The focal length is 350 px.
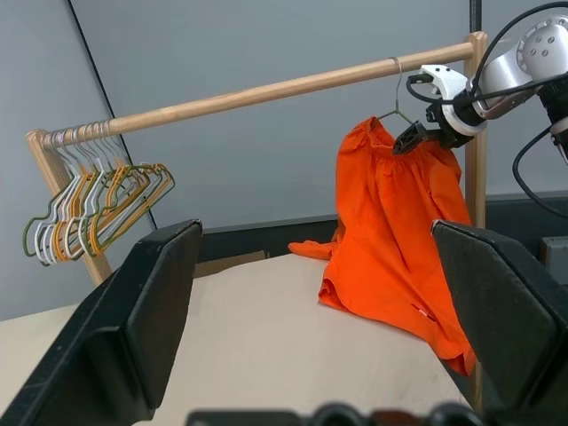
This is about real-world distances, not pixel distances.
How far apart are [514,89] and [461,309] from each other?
37.8 centimetres

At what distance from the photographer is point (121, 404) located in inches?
2.64

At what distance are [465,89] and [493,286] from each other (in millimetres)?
440

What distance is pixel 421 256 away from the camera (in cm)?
51.7

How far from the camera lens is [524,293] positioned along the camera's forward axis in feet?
0.216

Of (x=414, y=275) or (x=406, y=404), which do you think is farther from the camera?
(x=414, y=275)

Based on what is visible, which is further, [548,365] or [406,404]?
[406,404]

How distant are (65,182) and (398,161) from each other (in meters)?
0.581

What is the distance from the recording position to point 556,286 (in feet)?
0.214

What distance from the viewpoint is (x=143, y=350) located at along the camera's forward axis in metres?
0.066

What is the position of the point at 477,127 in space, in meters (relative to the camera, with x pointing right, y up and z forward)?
(0.250, 0.111, 0.444)

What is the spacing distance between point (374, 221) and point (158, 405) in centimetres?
52.4

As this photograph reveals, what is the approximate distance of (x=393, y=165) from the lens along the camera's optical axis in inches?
22.33

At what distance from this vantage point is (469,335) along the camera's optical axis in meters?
0.085

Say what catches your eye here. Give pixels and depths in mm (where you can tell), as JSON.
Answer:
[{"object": "wooden rail", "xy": [266, 89], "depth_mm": 585}, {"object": "shorts", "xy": [394, 232], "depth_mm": 536}, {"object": "wire hanger", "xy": [397, 109]}]

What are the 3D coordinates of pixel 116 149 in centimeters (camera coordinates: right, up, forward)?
(-29.9, 11.6, 63.1)

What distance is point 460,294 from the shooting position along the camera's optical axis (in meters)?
0.090

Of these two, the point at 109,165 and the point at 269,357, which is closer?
the point at 269,357
